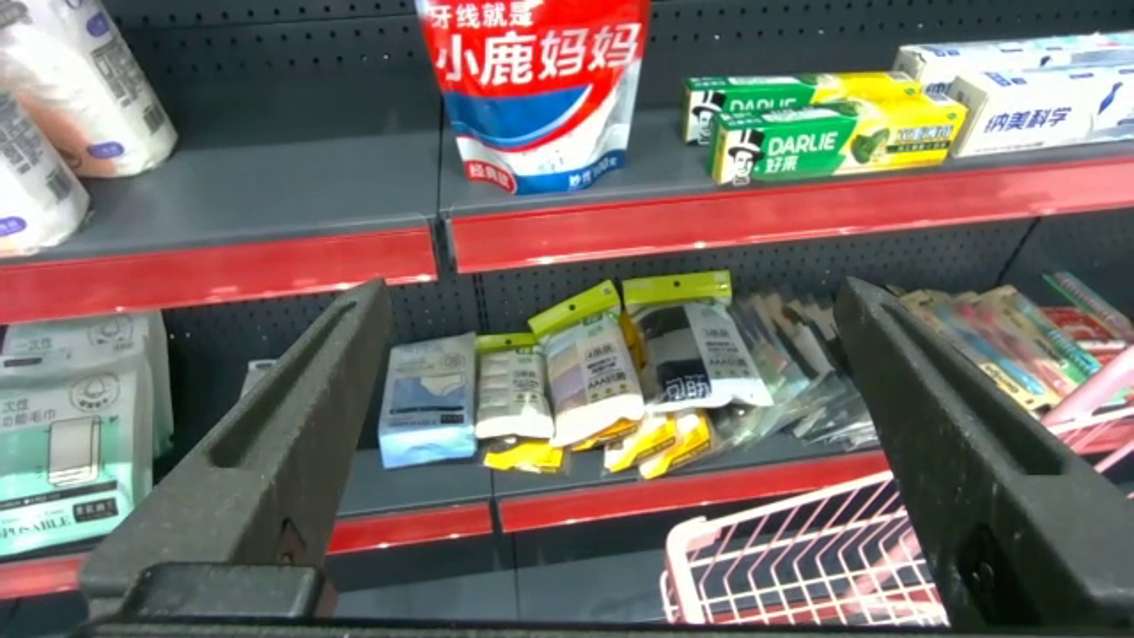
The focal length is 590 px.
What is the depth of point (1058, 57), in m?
0.501
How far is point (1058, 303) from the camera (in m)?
0.977
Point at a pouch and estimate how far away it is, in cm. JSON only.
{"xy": [530, 87], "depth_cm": 37.3}
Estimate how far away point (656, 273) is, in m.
0.884
